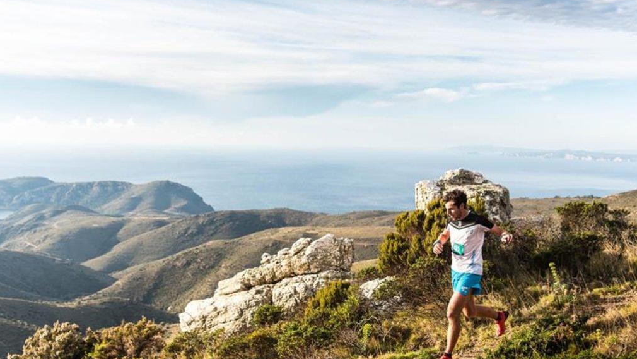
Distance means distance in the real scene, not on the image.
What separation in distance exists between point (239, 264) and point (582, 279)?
74739 mm

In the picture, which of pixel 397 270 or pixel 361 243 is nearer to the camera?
pixel 397 270

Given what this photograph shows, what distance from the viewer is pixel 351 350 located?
7.72 m

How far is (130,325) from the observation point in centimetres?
1339

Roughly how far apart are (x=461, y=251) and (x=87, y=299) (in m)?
80.7

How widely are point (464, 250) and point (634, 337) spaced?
1997 mm

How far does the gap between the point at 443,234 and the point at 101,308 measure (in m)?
70.1

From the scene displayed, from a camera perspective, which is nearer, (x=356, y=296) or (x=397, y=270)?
(x=356, y=296)

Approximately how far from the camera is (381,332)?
314 inches

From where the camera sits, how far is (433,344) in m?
7.07

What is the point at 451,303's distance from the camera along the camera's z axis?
5.53 metres

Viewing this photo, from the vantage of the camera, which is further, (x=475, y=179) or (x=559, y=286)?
(x=475, y=179)

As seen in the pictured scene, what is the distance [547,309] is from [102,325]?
6622cm

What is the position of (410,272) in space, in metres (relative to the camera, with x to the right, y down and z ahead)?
(1.80, 1.81, 9.10)

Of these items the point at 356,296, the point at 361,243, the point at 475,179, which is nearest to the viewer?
the point at 356,296

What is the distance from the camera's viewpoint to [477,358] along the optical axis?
5.54 metres

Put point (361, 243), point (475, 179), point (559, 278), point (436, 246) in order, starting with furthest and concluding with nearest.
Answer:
point (361, 243) → point (475, 179) → point (559, 278) → point (436, 246)

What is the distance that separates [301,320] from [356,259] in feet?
185

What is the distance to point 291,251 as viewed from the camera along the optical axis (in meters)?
17.1

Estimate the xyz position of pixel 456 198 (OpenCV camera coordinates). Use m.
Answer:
(1.69, 0.23, 5.68)

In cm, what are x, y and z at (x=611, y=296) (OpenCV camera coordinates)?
(430, 171, 677)

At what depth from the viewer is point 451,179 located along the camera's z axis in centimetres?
1580

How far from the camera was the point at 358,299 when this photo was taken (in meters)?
9.17
